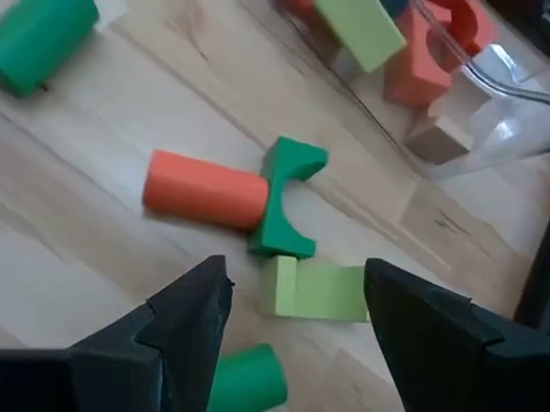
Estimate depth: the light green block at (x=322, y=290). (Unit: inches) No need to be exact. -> about 8in
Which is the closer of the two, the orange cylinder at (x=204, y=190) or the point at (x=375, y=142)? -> the orange cylinder at (x=204, y=190)
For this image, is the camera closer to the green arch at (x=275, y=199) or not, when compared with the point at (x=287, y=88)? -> yes
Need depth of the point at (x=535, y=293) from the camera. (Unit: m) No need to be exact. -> about 0.26m
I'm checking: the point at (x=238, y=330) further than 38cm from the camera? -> no
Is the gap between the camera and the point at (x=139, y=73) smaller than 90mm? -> no
